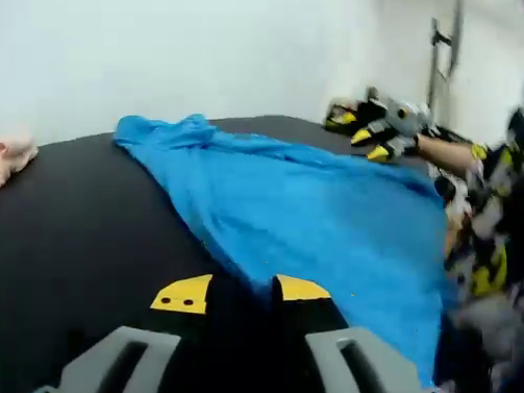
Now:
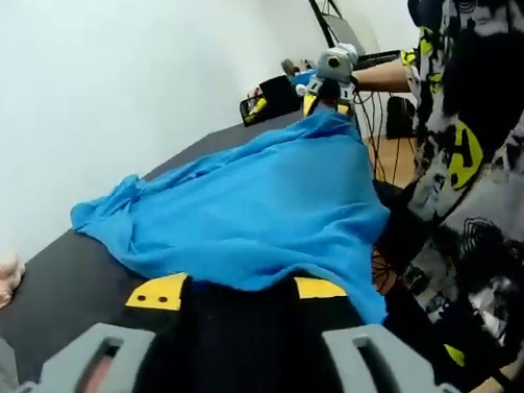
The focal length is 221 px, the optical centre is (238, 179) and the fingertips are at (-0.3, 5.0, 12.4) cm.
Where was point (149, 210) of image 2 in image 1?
[228, 169]
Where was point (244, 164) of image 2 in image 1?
[337, 176]
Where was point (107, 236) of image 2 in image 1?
[165, 172]
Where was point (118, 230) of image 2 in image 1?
[182, 173]
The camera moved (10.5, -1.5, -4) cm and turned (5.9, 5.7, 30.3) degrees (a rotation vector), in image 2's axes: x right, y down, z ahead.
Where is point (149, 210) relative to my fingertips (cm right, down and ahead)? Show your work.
Same point in image 1: (228, 169)
Lens distortion: too large to triangulate
Estimated depth ≈ 33.5 cm
Right of the camera ≈ -14.5 cm
Down from the camera ≈ 5.0 cm
From the fingertips = (right, down, depth) − fingertips = (-14.5, 5.0, 33.5) − (-0.3, 5.0, 12.4) = (-14.2, 0.0, 21.1) cm
Between the fingers? no
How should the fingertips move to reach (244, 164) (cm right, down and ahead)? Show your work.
Same point in image 1: (337, 176)
Lens distortion: too large to triangulate
Estimated depth ≈ 34.9 cm
Right of the camera ≈ 0.8 cm
Down from the camera ≈ -2.4 cm
From the fingertips = (right, down, depth) − fingertips = (0.8, -2.4, 34.9) − (-0.3, 5.0, 12.4) = (1.1, -7.4, 22.5) cm
Between the fingers? no
